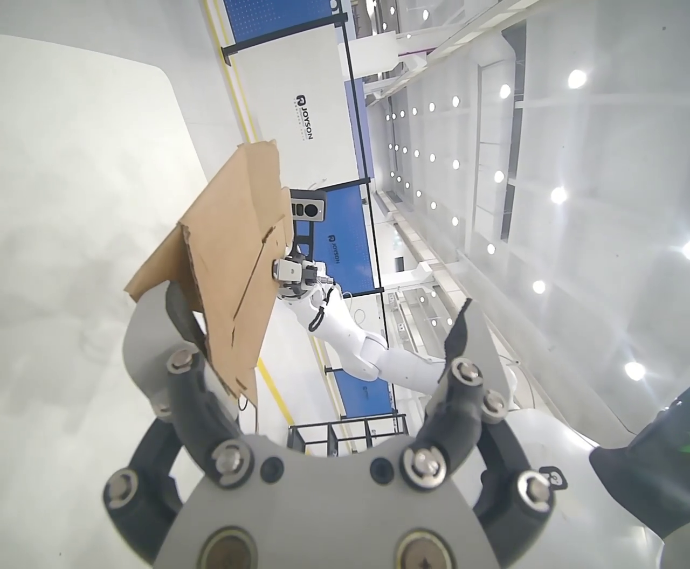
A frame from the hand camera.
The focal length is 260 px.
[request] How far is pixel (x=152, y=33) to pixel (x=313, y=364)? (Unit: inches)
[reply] The distance is about 139.7 in.
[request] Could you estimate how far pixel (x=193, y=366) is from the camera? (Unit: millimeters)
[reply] It's 78 mm away.
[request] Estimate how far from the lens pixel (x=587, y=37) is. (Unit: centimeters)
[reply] I'd estimate 226.6 cm.
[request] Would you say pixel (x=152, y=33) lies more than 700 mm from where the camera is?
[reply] yes
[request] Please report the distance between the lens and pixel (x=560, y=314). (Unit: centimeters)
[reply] The camera is 348.0 cm from pixel (x=560, y=314).
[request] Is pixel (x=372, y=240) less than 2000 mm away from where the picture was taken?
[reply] no
